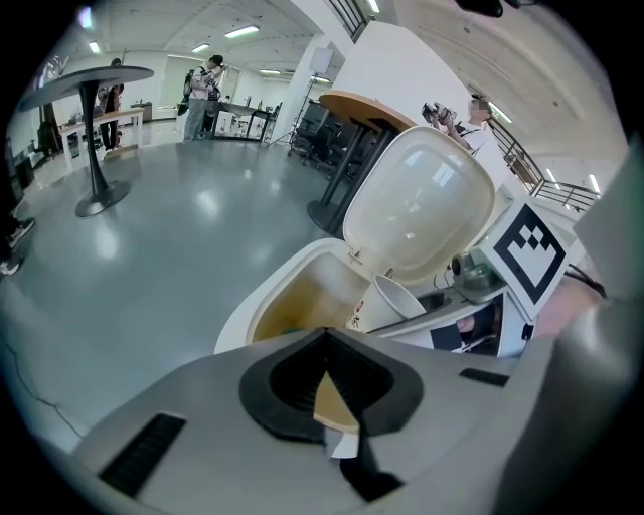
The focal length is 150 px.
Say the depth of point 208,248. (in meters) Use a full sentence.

Along the camera's viewing axis, point 208,248 is 0.579 meters out.

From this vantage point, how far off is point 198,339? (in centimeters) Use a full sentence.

Point 198,339 has a depth from the camera of 35.6 centimeters.

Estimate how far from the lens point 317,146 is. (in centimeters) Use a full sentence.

From the lens, point 317,146 is about 204.0 centimeters away.

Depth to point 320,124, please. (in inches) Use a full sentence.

The range from the camera to point 320,124 is 82.0 inches.

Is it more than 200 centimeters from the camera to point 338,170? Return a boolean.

false

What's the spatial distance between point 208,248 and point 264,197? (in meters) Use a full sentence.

Measured in 3D, the distance from point 208,248 to point 264,197 is 0.595 meters.

